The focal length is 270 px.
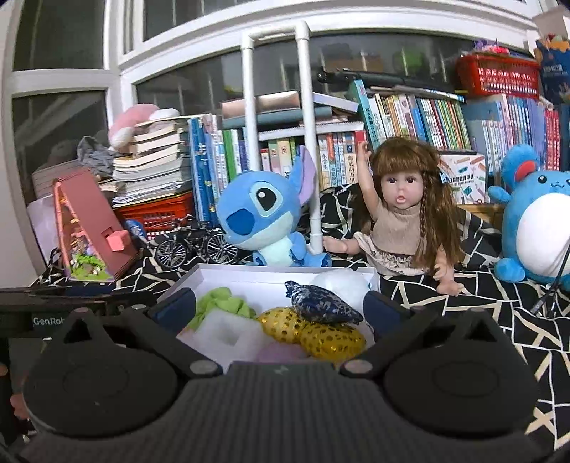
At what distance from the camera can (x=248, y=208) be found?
382 mm

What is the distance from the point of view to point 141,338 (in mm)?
66

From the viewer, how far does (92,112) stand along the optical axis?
0.630 m

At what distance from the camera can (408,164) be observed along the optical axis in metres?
0.334

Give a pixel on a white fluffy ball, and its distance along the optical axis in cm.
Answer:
(343, 281), 34.1 cm

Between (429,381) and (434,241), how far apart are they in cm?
35.9

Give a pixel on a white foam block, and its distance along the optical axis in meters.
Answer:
[232, 333], 0.241 meters

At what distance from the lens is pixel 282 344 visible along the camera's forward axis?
0.820ft

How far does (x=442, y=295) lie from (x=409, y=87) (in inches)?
15.06

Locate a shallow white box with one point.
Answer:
(270, 276)

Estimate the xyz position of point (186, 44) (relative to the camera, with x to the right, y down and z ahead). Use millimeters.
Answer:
(-282, -540, 611)

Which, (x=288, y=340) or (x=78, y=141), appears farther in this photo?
(x=78, y=141)

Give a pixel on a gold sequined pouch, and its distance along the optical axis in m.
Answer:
(320, 337), 0.235 m

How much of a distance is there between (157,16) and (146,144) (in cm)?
60.4

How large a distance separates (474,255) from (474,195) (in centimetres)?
12.6

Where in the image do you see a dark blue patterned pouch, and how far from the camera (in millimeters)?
[322,306], 256 millimeters

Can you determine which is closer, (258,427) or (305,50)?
(258,427)

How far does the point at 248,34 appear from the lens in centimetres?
41.4

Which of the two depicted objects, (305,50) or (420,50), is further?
(420,50)

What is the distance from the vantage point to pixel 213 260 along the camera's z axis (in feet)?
1.698

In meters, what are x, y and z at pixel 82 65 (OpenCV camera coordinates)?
(-0.636, -0.515, 0.542)

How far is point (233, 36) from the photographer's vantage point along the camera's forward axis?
0.581 meters
